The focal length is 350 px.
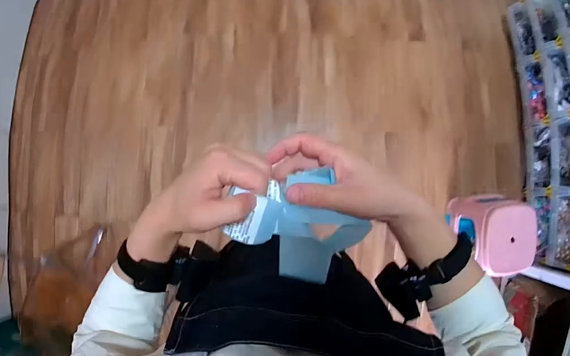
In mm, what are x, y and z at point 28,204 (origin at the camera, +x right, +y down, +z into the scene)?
(-1211, 123, 1317)

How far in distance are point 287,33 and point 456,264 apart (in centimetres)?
123.9

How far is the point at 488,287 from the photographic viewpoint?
30.8 centimetres

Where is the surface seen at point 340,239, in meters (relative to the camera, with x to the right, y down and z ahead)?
(0.054, 0.059, 0.328)

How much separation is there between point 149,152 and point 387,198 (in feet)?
4.034

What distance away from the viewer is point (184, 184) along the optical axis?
11.16 inches

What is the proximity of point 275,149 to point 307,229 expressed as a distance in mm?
80

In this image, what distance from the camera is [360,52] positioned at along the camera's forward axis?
1.322 metres

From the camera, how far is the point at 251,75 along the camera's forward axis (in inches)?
52.47

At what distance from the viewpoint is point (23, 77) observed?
52.97 inches

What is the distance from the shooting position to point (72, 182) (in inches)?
52.45

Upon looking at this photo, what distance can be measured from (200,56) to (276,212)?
1228 mm

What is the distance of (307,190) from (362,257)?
3.461 ft

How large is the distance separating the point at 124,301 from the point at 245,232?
0.150m

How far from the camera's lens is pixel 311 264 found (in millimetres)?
335

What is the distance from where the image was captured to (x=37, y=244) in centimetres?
130.3

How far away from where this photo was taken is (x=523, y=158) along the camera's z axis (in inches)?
47.87

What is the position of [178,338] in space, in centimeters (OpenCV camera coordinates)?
(-8.0, 12.5, 23.9)
